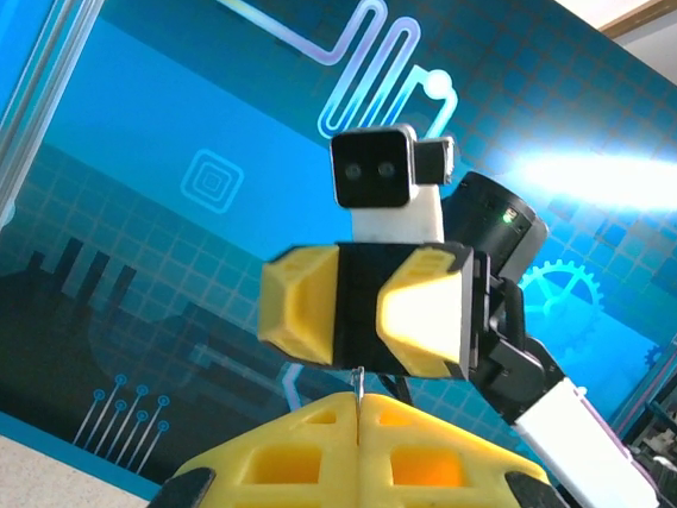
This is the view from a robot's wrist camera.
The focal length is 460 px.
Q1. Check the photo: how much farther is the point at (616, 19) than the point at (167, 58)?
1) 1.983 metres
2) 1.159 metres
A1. 1) 1.983 metres

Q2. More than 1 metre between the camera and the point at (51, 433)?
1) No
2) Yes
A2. 1) No

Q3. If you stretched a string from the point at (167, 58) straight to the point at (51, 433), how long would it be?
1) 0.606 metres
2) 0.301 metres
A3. 1) 0.606 metres

